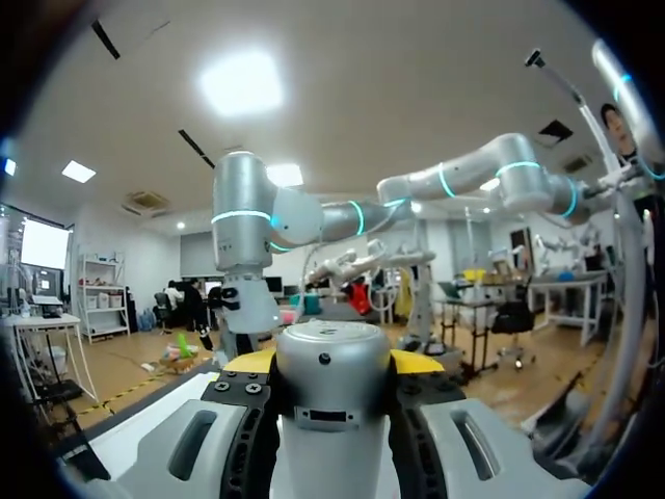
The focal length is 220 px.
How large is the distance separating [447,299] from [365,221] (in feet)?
6.31

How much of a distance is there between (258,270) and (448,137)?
288.7 cm

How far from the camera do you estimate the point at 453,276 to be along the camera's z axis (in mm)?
4809

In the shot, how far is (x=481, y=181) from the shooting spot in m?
0.43

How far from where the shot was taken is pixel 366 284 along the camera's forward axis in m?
4.11

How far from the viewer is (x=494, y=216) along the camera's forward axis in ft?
14.80

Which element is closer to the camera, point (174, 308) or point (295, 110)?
point (295, 110)

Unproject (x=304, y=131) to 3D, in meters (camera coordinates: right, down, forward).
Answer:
(-0.364, -1.405, 2.166)

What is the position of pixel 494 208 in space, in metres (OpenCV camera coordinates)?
(3.838, -1.188, 4.316)

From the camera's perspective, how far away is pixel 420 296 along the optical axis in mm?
2028

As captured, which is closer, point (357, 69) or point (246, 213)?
point (246, 213)

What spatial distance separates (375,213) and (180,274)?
18.436 ft

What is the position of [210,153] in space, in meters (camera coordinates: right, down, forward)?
(-1.585, -1.293, 2.196)

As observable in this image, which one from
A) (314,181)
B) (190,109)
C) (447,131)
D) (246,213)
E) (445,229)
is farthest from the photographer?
(445,229)

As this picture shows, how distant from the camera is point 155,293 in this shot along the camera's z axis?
3.74 meters

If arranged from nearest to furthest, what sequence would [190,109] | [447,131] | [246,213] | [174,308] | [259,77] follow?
[246,213] → [259,77] → [190,109] → [447,131] → [174,308]

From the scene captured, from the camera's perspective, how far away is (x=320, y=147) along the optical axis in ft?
8.24

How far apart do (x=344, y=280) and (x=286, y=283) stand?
3.37 m

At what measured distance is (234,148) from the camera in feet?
7.30

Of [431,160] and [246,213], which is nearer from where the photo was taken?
[246,213]

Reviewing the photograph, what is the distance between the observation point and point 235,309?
0.899ft

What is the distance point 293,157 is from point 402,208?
250.6cm

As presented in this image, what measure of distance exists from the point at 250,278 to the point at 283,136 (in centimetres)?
242.6
